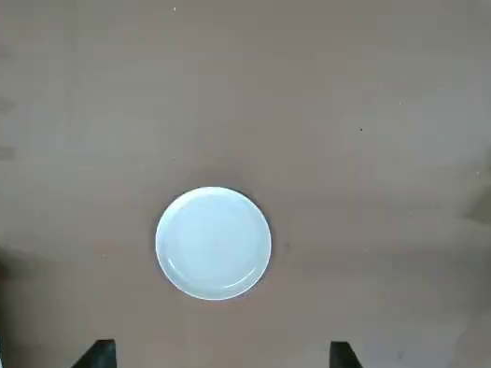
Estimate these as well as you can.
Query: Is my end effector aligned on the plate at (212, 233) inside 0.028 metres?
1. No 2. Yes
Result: 1
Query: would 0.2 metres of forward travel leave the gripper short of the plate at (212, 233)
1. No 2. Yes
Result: 2
